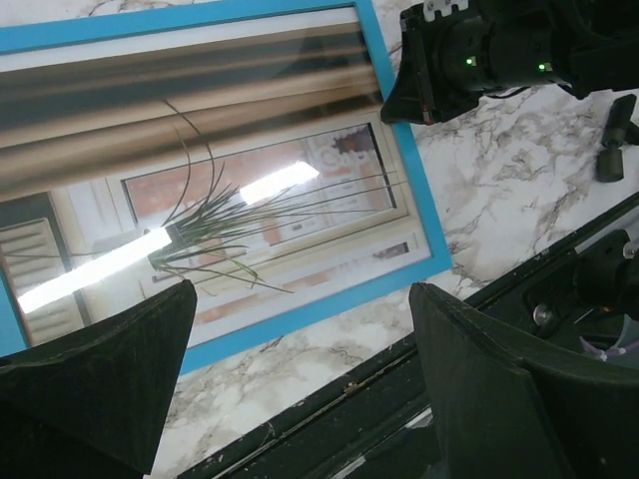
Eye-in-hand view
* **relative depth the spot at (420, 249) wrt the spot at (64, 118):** 10 cm.
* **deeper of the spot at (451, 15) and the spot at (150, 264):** The spot at (150, 264).
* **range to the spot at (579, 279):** 51 cm.
